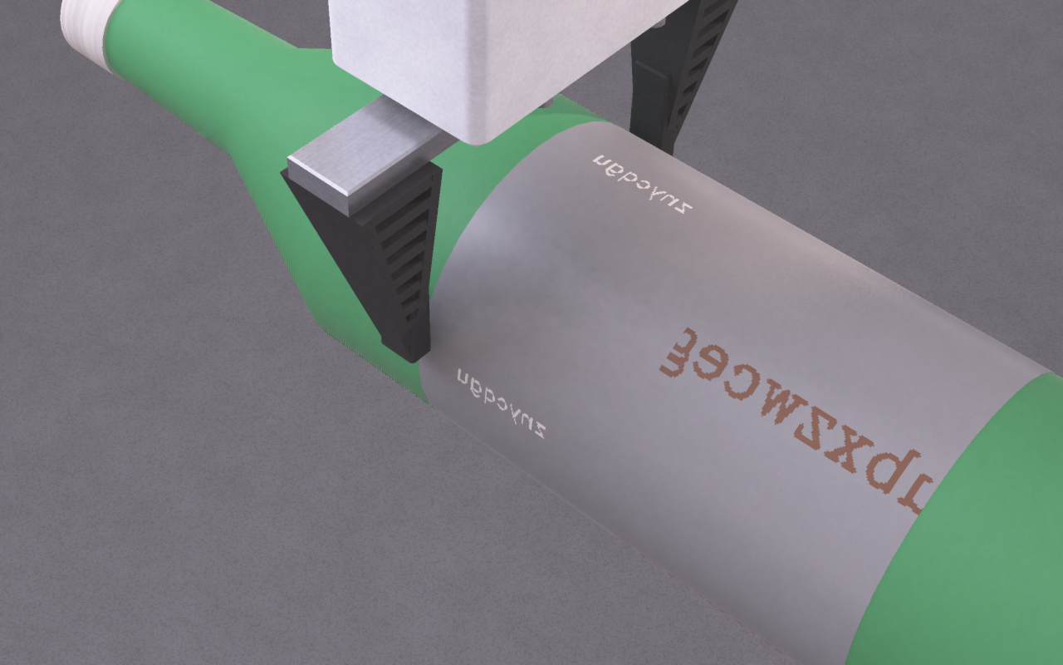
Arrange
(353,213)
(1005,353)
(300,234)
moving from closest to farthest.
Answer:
(353,213)
(1005,353)
(300,234)

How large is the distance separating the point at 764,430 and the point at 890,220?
182.0 cm

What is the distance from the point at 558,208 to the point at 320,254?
0.058m

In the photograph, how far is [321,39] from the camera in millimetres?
2315

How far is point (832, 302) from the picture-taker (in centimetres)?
33.2

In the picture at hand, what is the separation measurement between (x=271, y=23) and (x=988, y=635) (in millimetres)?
2135

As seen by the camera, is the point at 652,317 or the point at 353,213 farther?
the point at 652,317

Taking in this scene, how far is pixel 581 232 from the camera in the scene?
13.65 inches

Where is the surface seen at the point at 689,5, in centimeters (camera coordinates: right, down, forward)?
(3.4, -7.0, 36.7)

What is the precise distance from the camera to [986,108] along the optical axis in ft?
7.359

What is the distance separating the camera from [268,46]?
0.419 metres

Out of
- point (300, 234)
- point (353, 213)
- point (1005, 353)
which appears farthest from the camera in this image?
point (300, 234)

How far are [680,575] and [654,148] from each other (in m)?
0.093

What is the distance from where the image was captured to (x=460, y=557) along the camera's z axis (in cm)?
173.4

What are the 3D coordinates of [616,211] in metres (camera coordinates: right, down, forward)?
(0.017, -0.024, 0.348)

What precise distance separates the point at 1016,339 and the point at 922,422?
1.714 metres

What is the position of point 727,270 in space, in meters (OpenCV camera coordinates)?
(0.038, -0.012, 0.337)

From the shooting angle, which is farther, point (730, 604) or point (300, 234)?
point (300, 234)

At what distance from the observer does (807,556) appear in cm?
31.7

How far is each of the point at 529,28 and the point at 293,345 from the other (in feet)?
5.420

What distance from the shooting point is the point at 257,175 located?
399mm

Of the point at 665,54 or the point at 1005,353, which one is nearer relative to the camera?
the point at 1005,353

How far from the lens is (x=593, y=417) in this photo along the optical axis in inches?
13.37
